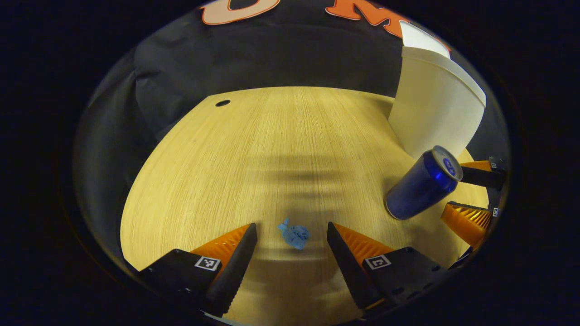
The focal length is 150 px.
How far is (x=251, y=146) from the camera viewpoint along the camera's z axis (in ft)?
0.97

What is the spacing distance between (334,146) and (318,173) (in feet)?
0.28

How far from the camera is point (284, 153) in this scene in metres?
0.28

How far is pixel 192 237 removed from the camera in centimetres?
16.6

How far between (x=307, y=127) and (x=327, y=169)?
14.1 centimetres

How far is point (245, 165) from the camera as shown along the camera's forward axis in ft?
0.85

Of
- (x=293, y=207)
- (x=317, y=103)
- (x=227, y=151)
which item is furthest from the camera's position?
(x=317, y=103)

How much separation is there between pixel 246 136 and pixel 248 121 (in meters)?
0.08

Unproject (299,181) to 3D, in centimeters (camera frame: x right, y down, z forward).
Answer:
(1.6, 2.8, 23.1)

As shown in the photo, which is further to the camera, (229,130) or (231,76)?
(231,76)

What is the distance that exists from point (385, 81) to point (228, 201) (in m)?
0.81

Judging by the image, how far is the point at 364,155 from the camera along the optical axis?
0.26 m

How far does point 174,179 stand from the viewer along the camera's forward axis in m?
0.25

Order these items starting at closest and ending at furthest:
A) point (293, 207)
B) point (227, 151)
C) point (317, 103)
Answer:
point (293, 207) < point (227, 151) < point (317, 103)

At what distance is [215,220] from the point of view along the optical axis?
0.617ft

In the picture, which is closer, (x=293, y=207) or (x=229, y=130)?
(x=293, y=207)

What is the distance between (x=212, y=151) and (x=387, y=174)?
36.9 centimetres

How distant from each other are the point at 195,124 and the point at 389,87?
86.0 cm

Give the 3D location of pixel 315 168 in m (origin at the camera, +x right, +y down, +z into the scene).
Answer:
(0.045, 0.004, 0.247)

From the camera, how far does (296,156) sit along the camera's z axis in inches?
10.53

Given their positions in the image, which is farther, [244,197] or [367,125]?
[367,125]

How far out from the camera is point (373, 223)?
173mm

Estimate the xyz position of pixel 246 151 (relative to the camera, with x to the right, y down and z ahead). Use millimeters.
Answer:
(-88, -36, 288)
